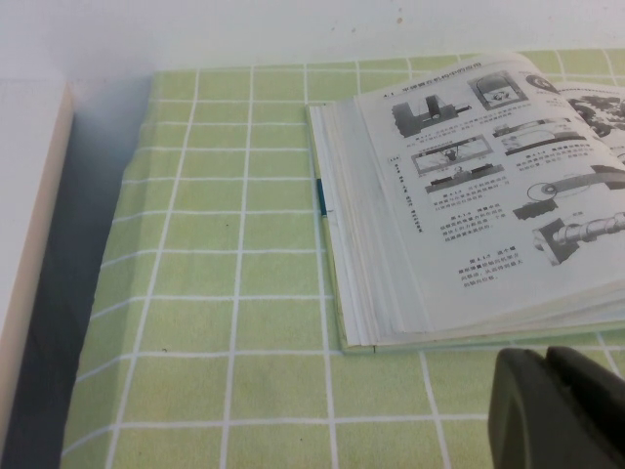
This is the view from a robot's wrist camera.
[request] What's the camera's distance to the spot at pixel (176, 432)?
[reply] ~29 centimetres
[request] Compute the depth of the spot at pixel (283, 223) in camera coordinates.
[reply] ~42 centimetres
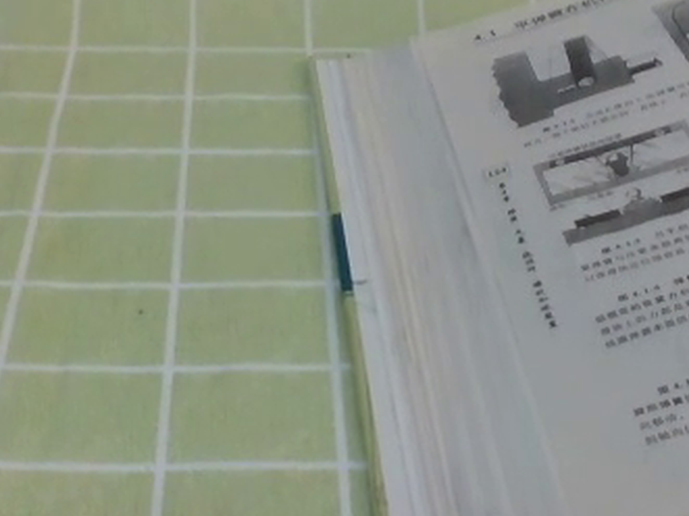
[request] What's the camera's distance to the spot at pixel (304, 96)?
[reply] ~54 centimetres
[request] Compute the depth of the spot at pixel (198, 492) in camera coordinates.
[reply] ~35 centimetres
